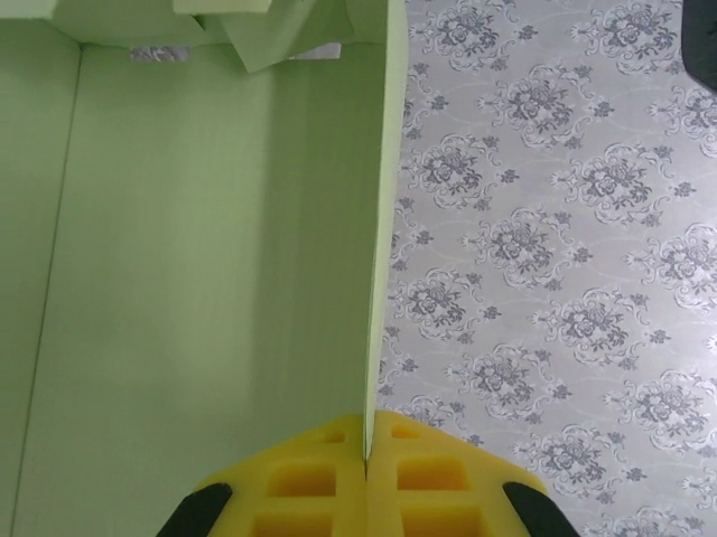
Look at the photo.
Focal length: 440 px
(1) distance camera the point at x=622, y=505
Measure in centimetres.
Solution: 36.2 centimetres
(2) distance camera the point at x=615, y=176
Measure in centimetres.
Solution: 34.7 centimetres
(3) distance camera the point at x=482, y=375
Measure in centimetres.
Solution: 38.2 centimetres
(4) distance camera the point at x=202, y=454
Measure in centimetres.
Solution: 11.6 centimetres
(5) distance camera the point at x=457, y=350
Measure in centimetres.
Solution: 38.5 centimetres
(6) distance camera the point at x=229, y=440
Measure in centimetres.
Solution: 11.5 centimetres
